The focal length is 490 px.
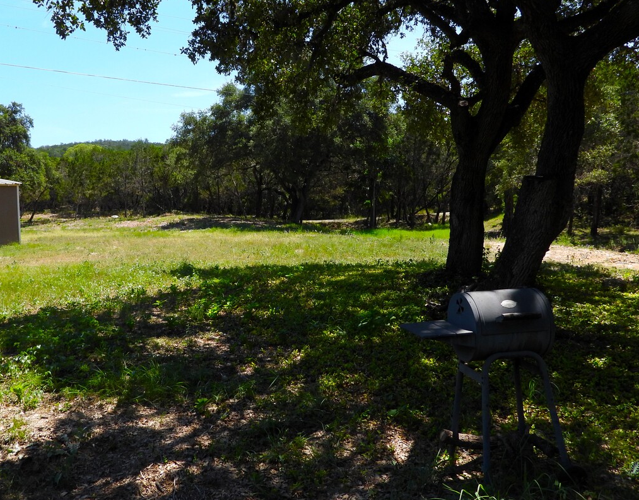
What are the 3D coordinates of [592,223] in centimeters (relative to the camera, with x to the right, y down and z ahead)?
(1457, -150, 2744)

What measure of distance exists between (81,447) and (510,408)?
343 cm

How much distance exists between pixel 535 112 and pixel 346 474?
36.8 feet

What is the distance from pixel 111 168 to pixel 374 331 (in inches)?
1945

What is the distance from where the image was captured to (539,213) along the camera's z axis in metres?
5.51

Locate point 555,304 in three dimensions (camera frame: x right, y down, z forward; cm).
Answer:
(351, 80, 766)

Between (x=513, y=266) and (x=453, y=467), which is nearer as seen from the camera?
(x=453, y=467)

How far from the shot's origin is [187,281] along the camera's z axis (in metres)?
9.48

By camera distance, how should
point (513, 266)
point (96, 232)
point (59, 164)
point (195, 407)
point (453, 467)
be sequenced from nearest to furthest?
point (453, 467)
point (195, 407)
point (513, 266)
point (96, 232)
point (59, 164)

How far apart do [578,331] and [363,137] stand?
78.7 ft

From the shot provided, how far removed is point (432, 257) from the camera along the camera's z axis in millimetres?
14655

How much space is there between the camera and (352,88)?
449 inches

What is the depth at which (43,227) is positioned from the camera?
32.8 m

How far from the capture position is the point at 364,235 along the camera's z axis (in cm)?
2458

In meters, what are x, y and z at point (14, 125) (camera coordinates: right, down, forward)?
(-24.81, -10.12, 37.27)

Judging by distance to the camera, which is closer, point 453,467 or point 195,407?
point 453,467

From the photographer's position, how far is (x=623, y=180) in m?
29.3

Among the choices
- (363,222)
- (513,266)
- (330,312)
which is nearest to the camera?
(513,266)

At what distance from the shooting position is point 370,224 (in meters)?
32.0

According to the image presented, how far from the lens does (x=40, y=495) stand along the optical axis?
121 inches

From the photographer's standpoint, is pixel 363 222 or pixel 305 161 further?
pixel 363 222

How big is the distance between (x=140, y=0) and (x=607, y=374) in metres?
8.31

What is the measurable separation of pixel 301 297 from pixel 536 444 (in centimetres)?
501
